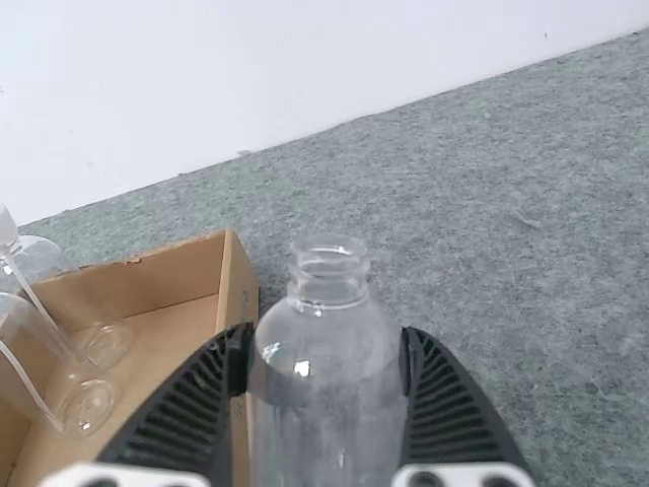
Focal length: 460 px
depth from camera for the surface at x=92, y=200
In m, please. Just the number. 0.481
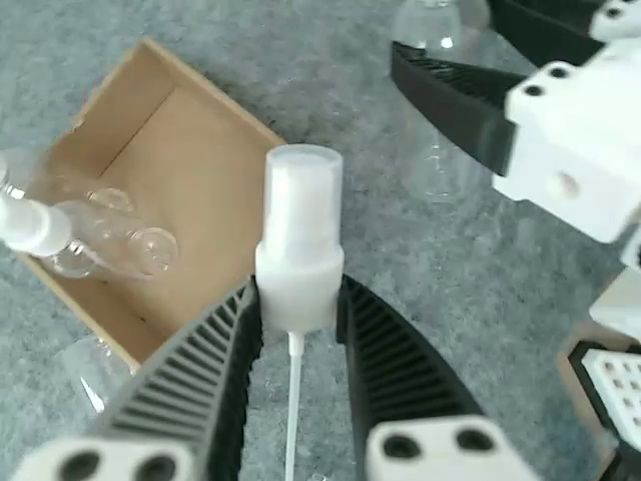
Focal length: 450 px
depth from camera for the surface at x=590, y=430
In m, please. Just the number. 0.265
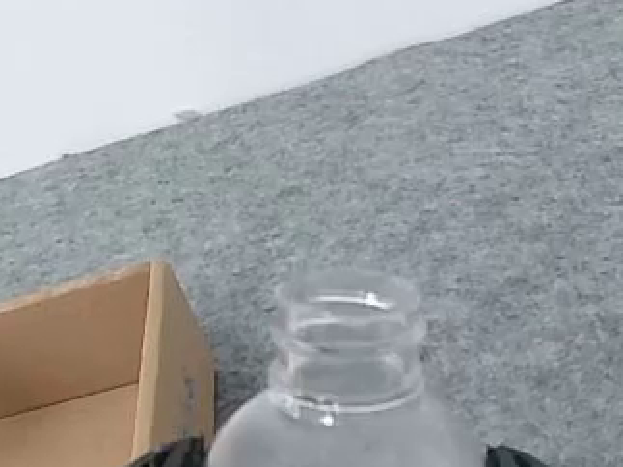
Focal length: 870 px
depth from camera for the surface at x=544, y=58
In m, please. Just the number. 0.441
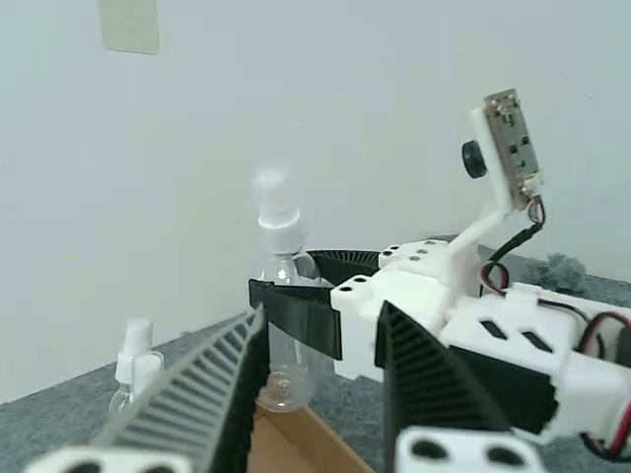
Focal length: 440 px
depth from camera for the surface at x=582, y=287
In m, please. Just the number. 0.605
